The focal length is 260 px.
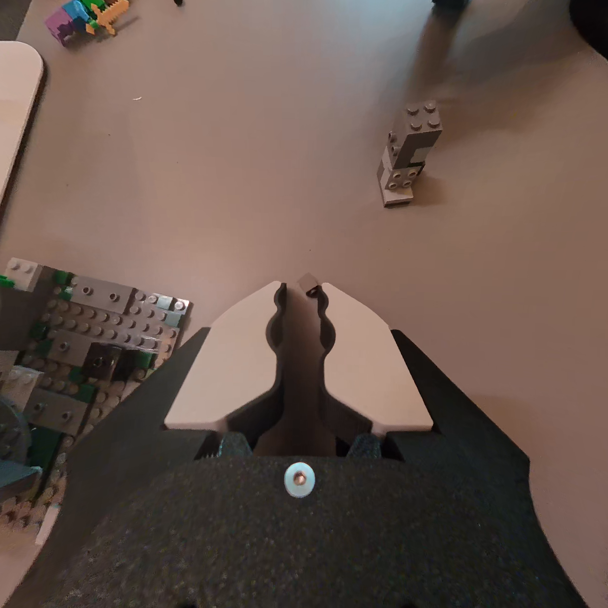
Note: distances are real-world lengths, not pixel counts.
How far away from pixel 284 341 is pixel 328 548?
0.104m

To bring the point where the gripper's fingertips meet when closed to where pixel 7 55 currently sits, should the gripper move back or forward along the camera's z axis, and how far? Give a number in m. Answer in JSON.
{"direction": "forward", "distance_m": 0.042}

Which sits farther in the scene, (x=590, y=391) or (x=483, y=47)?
(x=483, y=47)

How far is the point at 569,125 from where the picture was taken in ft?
0.533

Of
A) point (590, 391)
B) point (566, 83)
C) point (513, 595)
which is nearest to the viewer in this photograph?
point (513, 595)

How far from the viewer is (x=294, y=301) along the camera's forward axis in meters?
0.147

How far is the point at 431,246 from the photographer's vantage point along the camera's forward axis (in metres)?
0.150

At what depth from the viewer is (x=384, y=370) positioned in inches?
3.06

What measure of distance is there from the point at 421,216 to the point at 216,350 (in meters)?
0.140

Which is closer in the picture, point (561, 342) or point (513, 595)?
point (513, 595)

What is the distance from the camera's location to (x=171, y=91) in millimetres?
179

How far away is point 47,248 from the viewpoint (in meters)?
0.159

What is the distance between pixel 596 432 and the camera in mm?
127

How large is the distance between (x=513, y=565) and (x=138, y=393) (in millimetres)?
84

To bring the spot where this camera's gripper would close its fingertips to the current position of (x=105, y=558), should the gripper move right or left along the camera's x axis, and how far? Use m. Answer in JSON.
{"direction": "left", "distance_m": 0.029}

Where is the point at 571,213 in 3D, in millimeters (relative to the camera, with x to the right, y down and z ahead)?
(158, -53, 151)

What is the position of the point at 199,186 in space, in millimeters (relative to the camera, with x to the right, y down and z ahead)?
(-67, -75, 164)

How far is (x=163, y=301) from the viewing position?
0.143 m

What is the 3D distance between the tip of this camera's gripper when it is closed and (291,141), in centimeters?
10.1

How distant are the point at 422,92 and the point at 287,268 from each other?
0.500 feet

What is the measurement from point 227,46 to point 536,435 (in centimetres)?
31.1

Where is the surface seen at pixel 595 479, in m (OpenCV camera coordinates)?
(0.141, 0.085, 0.123)

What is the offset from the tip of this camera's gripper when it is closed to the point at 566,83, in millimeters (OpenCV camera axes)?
(175, -137, 25)

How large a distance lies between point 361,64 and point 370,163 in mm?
79

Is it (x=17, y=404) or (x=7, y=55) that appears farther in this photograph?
(x=7, y=55)

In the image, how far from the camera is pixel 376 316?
0.331ft

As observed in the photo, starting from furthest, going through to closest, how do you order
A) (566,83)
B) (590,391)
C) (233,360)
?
(566,83)
(590,391)
(233,360)
